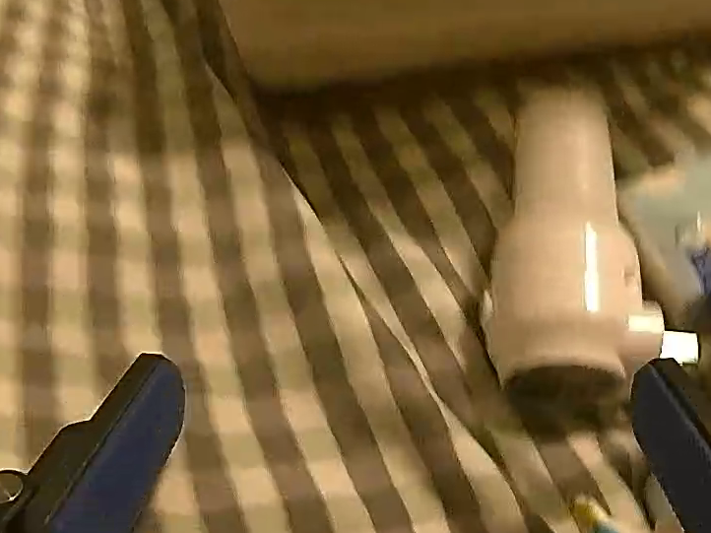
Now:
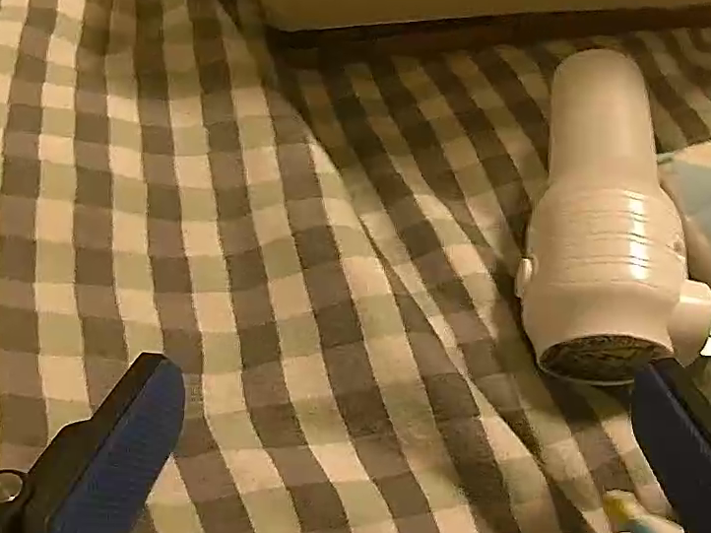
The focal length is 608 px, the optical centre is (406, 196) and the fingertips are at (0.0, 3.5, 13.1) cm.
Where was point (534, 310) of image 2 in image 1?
[496, 340]
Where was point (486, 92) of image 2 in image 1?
[458, 135]
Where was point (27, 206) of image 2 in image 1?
[39, 258]
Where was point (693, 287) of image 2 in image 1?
[645, 312]
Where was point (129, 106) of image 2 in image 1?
[131, 166]
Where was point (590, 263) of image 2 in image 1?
[547, 294]
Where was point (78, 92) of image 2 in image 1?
[83, 155]
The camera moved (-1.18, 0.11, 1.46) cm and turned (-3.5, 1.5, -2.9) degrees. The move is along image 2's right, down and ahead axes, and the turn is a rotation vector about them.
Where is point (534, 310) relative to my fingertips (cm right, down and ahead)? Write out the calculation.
Match in image 1: (496, 340)
Lens distortion: small
With the camera's turn undone = (496, 340) rotated by (3.5, -1.5, 2.9) degrees = (472, 305)
Shift in x = 472 - 534 = -62 px
Pixels from centre = 472 - 406 = 66 px
Depth = (focal length * move right - pixels from centre * move ahead) / shift = (608 * (-1.18) - 66 * 1.46) / (-62) = (-717.44 - 96.36) / (-62) = -813.8 / (-62) = 13.1 cm
Right of the camera = (x - centre x) * depth / focal length = (534 - 406) * 13.1 / 608 = 2.8 cm
Down from the camera = (y - centre y) * depth / focal length = (310 - 196) * 13.1 / 608 = 2.5 cm
From the fingertips = (right, down, depth) - fingertips = (2.8, 2.5, 13.1) - (0.0, 3.5, 13.1) = (2.8, -1.0, 0.0) cm
Would the fingertips close on that exact spot? maybe
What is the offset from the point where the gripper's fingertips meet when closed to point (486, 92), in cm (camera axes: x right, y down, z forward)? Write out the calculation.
Match in image 1: (458, 135)
Lens distortion: small
With the camera's turn undone = (458, 135) rotated by (3.5, -1.5, 2.9) degrees = (446, 100)
Shift in x = 446 - 486 = -40 px
Pixels from centre = 446 - 406 = 40 px
Depth = (focal length * move right - pixels from centre * move ahead) / shift = (608 * (-1.18) - 40 * 1.46) / (-40) = (-717.44 - 58.4) / (-40) = -775.84 / (-40) = 19.4 cm
Right of the camera = (x - centre x) * depth / focal length = (486 - 406) * 19.4 / 608 = 2.6 cm
Down from the camera = (y - centre y) * depth / focal length = (92 - 196) * 19.4 / 608 = -3.3 cm
From the fingertips = (right, down, depth) - fingertips = (2.6, -3.3, 19.4) - (0.0, 3.5, 13.1) = (2.6, -6.8, 6.3) cm
Would the fingertips close on that exact spot? no
